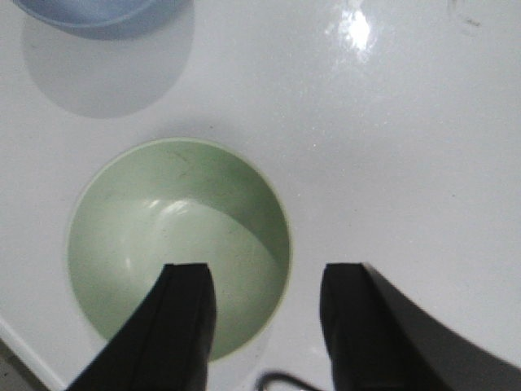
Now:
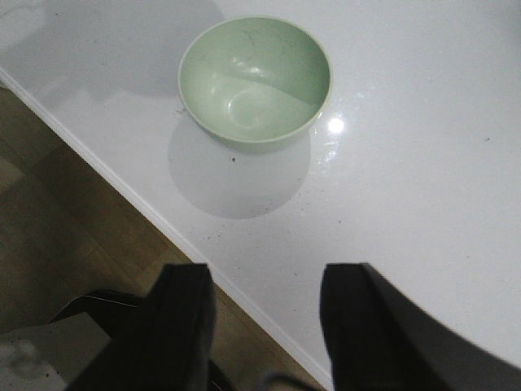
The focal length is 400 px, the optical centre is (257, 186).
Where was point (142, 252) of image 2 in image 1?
hidden
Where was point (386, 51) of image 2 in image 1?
[390, 135]
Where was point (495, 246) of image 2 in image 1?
out of view
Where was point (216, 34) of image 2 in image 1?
[118, 167]
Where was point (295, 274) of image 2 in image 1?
out of view
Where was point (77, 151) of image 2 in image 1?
out of view
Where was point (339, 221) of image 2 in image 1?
out of view
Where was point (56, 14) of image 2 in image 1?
out of view
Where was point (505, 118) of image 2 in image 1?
out of view
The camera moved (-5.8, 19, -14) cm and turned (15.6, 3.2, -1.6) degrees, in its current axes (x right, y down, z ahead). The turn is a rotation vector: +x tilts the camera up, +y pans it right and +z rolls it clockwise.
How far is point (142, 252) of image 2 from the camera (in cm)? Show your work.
Same point in image 1: hidden, so can't triangulate
Depth by eye ≈ 112.3 cm
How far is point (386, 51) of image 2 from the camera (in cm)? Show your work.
Same point in image 1: (390, 135)
Lens distortion: small
Corrected for the turn = (390, 135) rotated by (-15.6, -3.2, 1.6) degrees = (366, 248)
Disparity in y = 248 − 51 = 197 px
Pixels from centre = 248 − 186 = 62 px
Depth = (focal length × move down − pixels from centre × move ahead) / disparity = (400 × 19 − 62 × (-14)) / 197 = (7600 − (-868)) / 197 = 8468 / 197 = 43.0 cm
